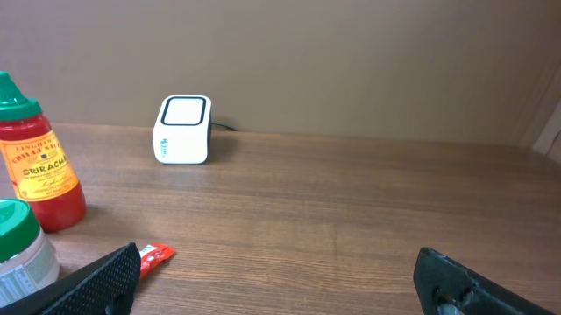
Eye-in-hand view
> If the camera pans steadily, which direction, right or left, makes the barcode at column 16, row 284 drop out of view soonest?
right
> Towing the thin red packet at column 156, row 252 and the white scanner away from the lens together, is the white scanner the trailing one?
no
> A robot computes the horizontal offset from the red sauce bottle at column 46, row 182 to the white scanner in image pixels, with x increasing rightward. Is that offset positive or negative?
positive
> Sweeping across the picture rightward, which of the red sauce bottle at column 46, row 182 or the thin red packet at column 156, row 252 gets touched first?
the red sauce bottle
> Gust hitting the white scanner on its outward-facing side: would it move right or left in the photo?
right
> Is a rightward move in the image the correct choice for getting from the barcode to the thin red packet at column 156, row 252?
yes
